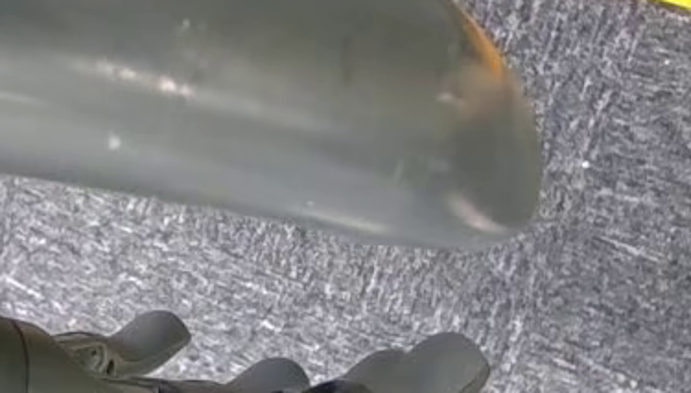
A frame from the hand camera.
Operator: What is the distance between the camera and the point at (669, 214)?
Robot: 58.2 centimeters
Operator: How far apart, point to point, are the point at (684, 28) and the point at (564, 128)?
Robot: 10.2 centimeters
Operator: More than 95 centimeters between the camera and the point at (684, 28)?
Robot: no
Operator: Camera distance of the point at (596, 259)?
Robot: 60.3 centimeters
